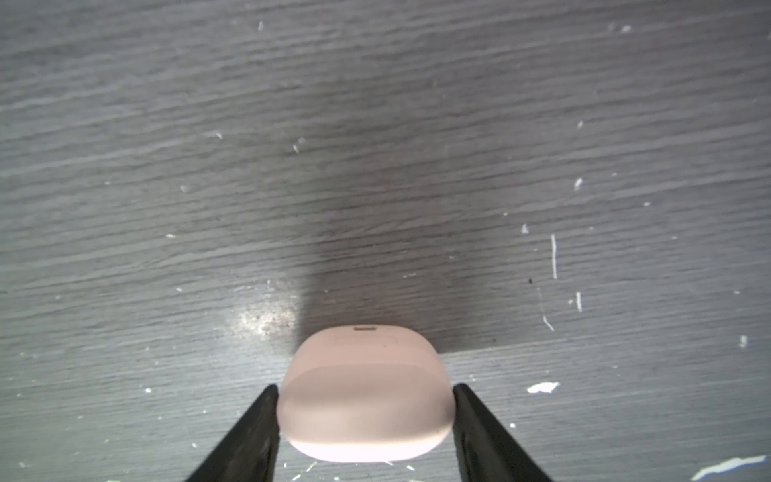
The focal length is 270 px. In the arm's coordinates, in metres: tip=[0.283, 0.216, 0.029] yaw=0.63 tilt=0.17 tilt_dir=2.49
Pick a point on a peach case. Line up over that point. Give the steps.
Peach case: at (366, 396)
Spot straight below the gripper: (367, 397)
Error right in the image ≈ 0.000 m
Error up in the image ≈ 0.009 m
Image right, in the arm's axes = (cos(yaw), sin(yaw)) = (cos(0.63), sin(0.63)) = (0.808, 0.589)
Image up, in the arm's axes = (-sin(yaw), cos(yaw)) = (-0.589, 0.808)
Move = error right × image right + error up × image up = 0.000 × (0.808, 0.589) + 0.009 × (-0.589, 0.808) = (-0.005, 0.007) m
New position = tip + move = (0.283, 0.216) + (-0.005, 0.007) = (0.278, 0.223) m
Length of the move = √((-0.005)² + 0.007²) = 0.009 m
Lined up before moving (within 0.02 m)? 0.009 < 0.02, so yes
